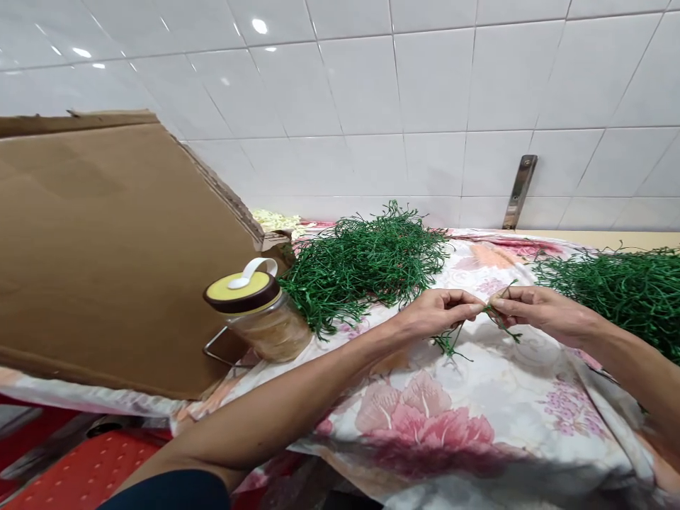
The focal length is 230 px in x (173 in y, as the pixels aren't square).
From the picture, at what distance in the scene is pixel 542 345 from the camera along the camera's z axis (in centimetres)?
26.2

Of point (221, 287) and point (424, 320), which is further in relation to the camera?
point (221, 287)

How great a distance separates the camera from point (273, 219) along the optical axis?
829 millimetres

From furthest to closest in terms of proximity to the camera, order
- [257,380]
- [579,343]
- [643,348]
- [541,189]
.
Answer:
[541,189] > [257,380] > [579,343] > [643,348]

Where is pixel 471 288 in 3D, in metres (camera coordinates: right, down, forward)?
(0.251, 0.090, 0.396)

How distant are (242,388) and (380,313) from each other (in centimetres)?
21.7

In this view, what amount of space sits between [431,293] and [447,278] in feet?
0.614

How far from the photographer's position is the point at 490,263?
44.2cm

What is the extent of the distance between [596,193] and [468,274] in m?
0.463

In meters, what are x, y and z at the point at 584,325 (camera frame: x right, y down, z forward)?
(0.252, 0.102, 0.172)

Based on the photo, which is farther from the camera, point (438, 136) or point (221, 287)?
point (438, 136)

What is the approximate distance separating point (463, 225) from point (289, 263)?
0.489 meters

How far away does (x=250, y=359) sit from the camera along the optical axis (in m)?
0.422

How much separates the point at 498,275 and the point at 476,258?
0.080 m

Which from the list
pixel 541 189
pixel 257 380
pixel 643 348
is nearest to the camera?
pixel 643 348

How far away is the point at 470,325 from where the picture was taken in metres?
0.331

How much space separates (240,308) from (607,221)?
86.5cm

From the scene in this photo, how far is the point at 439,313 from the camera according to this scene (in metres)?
0.252

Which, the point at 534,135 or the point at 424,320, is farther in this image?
the point at 534,135

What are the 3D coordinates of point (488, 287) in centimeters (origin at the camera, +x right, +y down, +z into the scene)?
(28.4, 8.7, 38.7)

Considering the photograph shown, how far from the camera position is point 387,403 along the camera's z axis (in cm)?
28.5

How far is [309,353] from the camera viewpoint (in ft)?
1.266

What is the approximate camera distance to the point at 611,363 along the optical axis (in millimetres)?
162
